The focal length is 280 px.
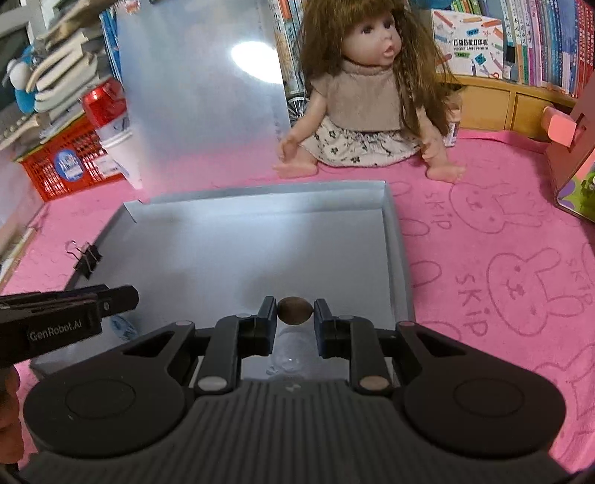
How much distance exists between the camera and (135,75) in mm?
298

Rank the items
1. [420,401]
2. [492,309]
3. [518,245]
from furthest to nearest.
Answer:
[518,245] > [492,309] > [420,401]

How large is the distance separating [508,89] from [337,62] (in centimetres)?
27.3

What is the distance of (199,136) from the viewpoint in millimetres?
340

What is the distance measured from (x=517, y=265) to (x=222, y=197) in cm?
28.7

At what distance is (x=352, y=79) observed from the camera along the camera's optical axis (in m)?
0.264

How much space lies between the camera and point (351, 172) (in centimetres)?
30.9

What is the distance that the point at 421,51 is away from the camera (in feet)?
0.757

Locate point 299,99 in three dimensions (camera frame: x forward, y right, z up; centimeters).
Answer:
(32.8, 0.7, 17.7)

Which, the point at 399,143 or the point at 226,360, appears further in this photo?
the point at 399,143

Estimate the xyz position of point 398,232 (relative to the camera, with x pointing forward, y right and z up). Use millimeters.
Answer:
(194, 76, 4)

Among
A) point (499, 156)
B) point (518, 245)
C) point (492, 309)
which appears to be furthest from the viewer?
point (499, 156)

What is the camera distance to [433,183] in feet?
0.896

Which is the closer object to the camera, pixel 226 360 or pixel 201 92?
pixel 226 360

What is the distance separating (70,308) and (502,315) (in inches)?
10.70

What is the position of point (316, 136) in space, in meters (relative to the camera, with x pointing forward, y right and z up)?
(0.330, 0.027, 0.126)

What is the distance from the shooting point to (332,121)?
12.64 inches

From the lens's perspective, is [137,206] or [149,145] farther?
[149,145]

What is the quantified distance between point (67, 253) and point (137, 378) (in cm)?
39.4

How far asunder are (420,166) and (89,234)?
0.459 m

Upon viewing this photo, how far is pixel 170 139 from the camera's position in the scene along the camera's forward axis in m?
0.340

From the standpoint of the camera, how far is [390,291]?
190 mm

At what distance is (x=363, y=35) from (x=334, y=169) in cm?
15.9
